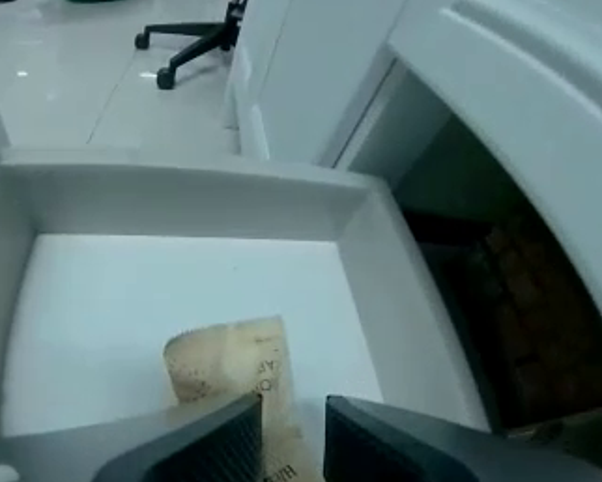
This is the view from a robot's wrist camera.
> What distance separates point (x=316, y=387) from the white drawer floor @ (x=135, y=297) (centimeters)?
I get 11.6 centimeters.
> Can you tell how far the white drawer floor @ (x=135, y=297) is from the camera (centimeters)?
Maybe 14.3 centimeters.
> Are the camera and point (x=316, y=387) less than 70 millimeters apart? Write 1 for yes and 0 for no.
0
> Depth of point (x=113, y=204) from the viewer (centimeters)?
That's 14.1 centimeters.
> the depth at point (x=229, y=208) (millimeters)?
It's roughly 163 millimeters from the lens.
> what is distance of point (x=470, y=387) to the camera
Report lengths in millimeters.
Somewhere near 117 millimeters.
